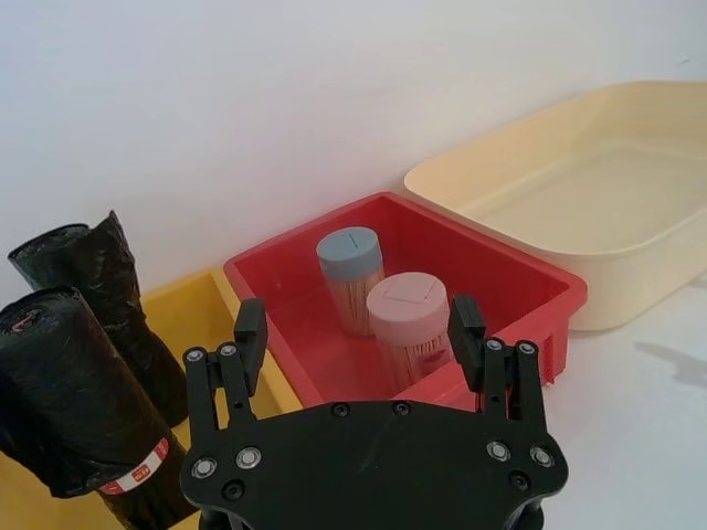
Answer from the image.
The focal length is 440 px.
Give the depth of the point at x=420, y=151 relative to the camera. 499mm
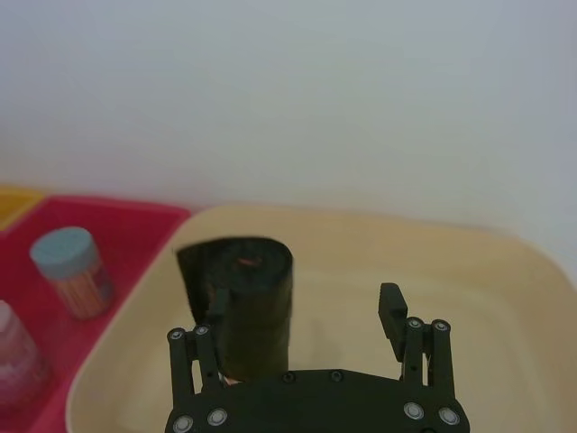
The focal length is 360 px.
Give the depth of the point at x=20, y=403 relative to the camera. 266mm
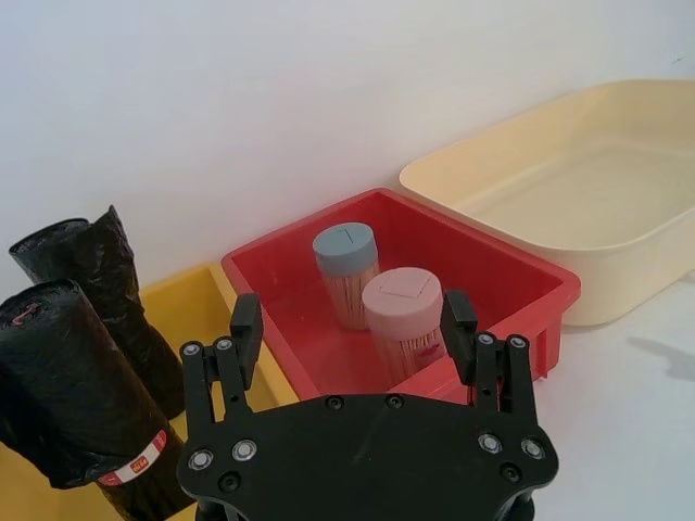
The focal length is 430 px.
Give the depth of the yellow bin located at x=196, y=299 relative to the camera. 400mm
